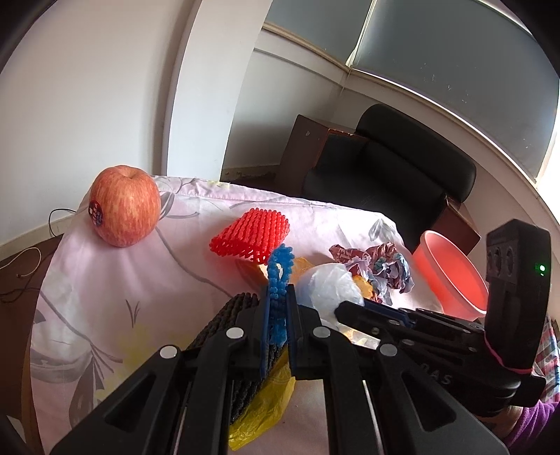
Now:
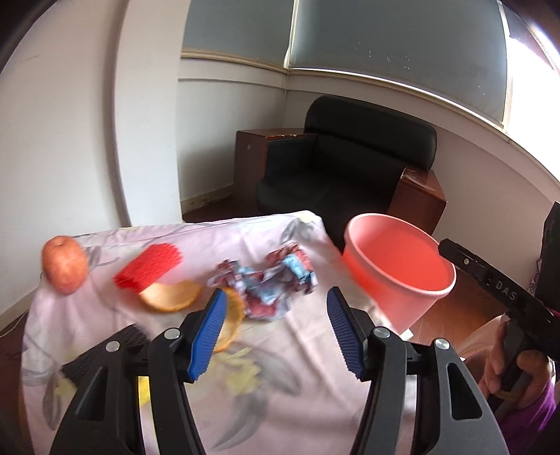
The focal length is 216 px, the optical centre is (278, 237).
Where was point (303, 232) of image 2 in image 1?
[387, 233]
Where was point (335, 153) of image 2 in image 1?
[382, 162]
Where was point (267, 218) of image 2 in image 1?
[357, 211]
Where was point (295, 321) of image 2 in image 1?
hidden
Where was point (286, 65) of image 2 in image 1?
[348, 64]
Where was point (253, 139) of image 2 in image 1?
[315, 127]
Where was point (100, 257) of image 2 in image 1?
[172, 207]
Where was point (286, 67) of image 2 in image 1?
[348, 65]
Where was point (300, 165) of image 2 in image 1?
[346, 164]
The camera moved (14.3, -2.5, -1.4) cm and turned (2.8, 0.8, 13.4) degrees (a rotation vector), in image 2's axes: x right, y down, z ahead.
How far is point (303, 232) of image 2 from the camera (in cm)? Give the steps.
Match in image 1: (387, 233)
Lens distortion: too large to triangulate
Estimated depth ~ 36.9 cm
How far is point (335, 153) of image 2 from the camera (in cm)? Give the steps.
Match in image 1: (382, 162)
Lens distortion: too large to triangulate
Estimated depth ~ 111.7 cm
